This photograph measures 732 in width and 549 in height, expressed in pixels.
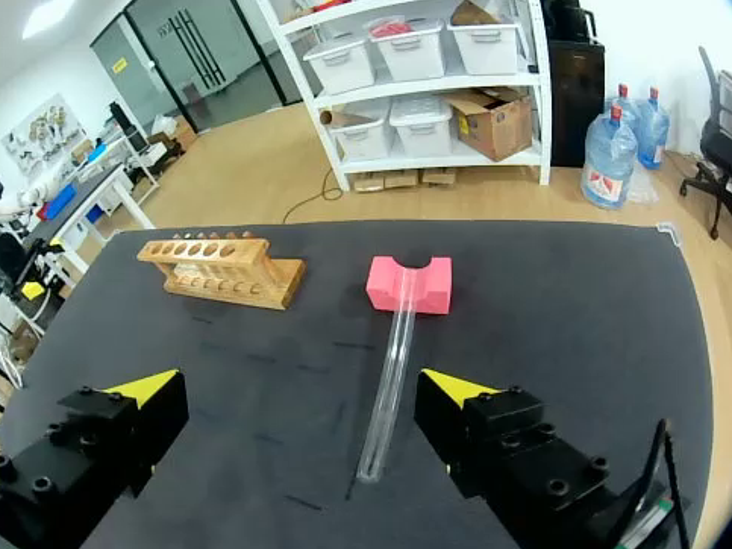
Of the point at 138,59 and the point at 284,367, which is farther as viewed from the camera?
the point at 138,59

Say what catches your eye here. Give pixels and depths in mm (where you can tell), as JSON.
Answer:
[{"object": "tabletop", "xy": [225, 516], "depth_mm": 218}, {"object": "wooden rack", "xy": [222, 267]}, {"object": "test tube", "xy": [384, 396], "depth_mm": 270}, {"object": "pink block", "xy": [434, 288], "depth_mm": 294}]

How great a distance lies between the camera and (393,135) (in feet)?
5.322

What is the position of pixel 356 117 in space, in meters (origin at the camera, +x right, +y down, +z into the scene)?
(-0.025, -0.822, 1.547)

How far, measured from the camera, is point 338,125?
1.524 metres

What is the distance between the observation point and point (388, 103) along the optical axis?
157.8 centimetres

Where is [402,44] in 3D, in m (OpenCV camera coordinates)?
(0.192, -0.932, 1.068)

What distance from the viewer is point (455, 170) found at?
162.0 centimetres

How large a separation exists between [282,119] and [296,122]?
0.303 meters

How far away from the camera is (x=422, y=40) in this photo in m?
1.035

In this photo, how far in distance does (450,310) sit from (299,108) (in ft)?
11.067

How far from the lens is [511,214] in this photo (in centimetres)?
139.3

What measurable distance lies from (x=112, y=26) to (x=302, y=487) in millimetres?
5348

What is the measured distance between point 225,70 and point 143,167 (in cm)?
152.2

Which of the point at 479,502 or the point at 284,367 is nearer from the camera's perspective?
the point at 479,502

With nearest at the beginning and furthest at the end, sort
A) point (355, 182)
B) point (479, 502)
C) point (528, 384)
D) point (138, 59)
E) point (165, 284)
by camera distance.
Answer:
point (479, 502), point (528, 384), point (165, 284), point (355, 182), point (138, 59)

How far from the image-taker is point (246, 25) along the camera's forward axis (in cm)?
245.8

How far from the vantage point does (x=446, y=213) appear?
1513mm
